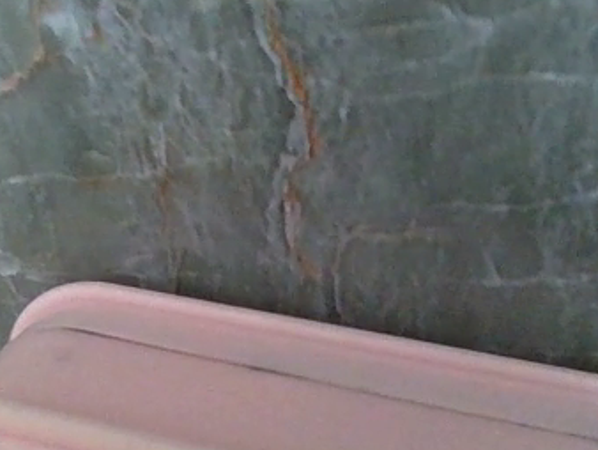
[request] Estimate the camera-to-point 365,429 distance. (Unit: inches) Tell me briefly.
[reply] The camera is 2.6 inches from point 365,429.
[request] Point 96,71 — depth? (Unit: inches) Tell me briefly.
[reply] Estimated at 2.9 inches.
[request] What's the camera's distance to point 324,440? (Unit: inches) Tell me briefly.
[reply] I'd say 2.6 inches.
